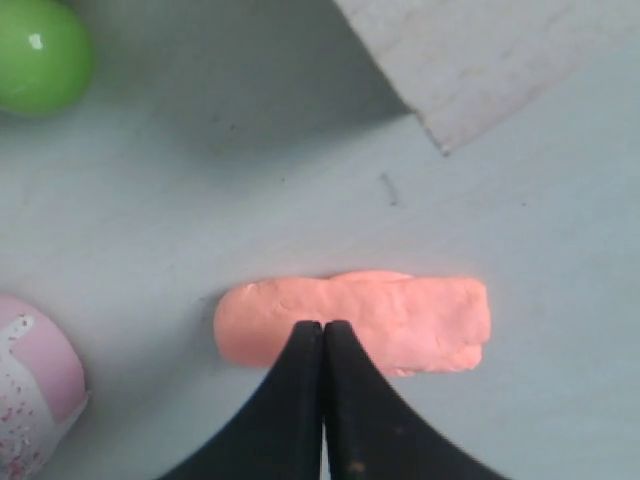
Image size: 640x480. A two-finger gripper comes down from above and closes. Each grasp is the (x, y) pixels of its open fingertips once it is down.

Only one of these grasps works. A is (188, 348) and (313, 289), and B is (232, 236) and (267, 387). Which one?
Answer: B

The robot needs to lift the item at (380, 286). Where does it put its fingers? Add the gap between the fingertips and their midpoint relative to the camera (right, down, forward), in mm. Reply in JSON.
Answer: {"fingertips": [[209, 308], [504, 332]], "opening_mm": 90, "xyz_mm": [10, 31, 151]}

